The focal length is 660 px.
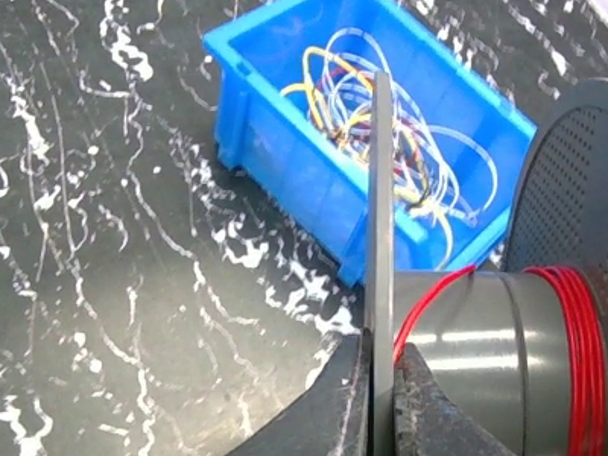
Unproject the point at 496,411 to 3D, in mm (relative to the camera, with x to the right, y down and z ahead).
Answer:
(47, 45, 154)

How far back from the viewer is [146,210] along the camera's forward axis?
1.691 feet

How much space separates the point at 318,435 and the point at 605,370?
0.094 metres

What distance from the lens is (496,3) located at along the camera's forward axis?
0.728 metres

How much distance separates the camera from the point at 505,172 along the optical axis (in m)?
0.515

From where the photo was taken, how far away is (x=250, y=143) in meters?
0.512

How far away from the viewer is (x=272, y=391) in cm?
46.3

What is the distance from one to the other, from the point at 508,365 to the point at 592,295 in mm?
30

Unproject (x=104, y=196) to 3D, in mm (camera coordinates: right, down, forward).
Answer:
(-146, -22, 515)

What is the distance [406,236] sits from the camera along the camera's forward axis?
420 millimetres

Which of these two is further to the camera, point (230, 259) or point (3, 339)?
point (230, 259)

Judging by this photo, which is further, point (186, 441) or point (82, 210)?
point (82, 210)

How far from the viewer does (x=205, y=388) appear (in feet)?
1.494

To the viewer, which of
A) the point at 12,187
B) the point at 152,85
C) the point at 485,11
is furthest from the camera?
the point at 485,11

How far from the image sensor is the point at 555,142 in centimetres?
18.9

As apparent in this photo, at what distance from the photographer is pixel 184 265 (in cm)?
49.9

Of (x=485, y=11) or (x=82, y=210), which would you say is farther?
(x=485, y=11)

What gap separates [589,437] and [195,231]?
1.306ft

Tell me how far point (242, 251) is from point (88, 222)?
11.1cm

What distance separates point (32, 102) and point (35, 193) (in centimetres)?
8.3

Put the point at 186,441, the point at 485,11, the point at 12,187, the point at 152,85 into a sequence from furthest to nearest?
the point at 485,11 > the point at 152,85 > the point at 12,187 > the point at 186,441

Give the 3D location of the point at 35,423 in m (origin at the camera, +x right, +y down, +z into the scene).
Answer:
(-0.166, 0.123, 0.426)

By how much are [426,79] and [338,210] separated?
0.453 ft
